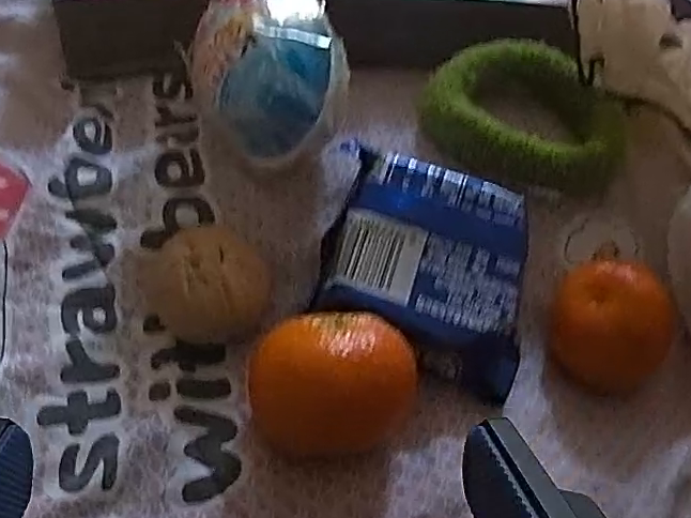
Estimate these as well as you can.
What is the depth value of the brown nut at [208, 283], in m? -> about 0.172m
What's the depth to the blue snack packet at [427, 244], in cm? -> about 17.7cm
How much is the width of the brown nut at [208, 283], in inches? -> about 1.3in
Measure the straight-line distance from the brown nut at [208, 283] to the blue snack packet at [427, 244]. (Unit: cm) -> about 6.1cm
